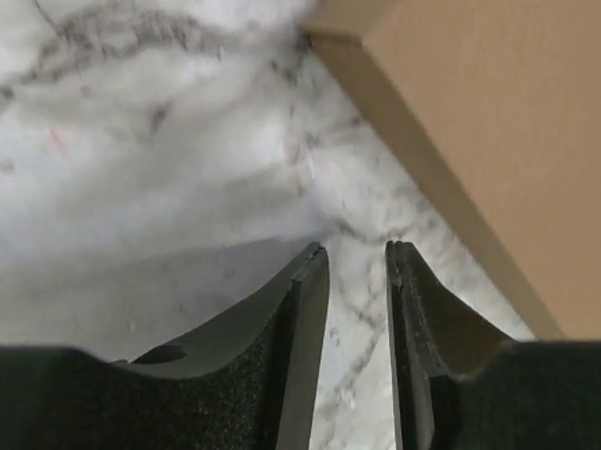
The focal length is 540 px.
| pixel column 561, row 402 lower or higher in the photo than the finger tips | lower |
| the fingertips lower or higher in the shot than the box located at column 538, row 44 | lower |
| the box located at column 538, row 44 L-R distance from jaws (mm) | right 49 |
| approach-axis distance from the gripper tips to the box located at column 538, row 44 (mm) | 40 |
